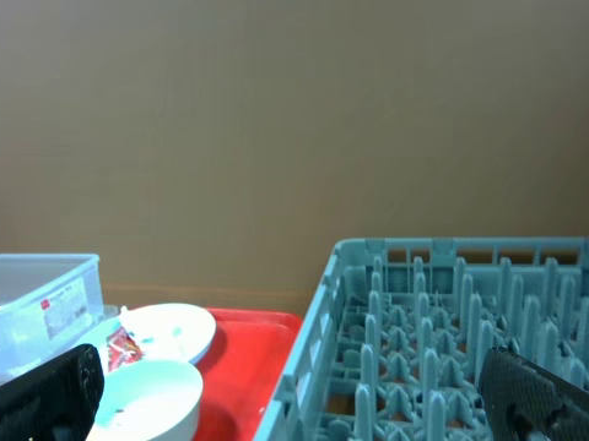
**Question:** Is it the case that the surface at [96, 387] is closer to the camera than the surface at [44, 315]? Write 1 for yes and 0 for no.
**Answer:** 1

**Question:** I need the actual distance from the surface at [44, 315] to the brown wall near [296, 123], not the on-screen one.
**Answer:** 17.0 inches

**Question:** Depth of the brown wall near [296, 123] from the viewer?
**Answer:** 23.5 inches

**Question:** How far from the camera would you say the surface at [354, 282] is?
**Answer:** 23.8 inches

